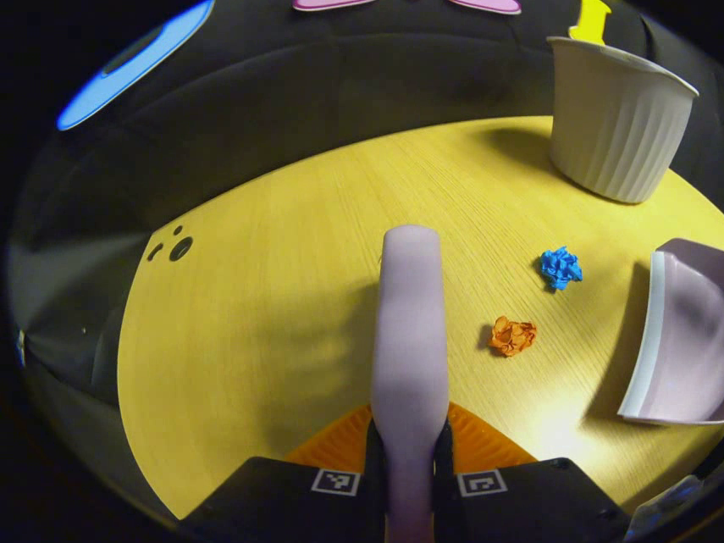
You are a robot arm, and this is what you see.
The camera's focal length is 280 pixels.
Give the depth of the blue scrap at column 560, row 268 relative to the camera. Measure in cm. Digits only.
19.4
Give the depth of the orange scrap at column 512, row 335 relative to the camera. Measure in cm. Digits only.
16.9
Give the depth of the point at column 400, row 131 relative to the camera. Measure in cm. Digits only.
44.8
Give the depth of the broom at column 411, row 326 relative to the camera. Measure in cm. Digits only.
12.1
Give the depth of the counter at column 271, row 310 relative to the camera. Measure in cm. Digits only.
26.4
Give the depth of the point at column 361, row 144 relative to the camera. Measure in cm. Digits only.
44.9
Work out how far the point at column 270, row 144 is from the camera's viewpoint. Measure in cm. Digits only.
38.5
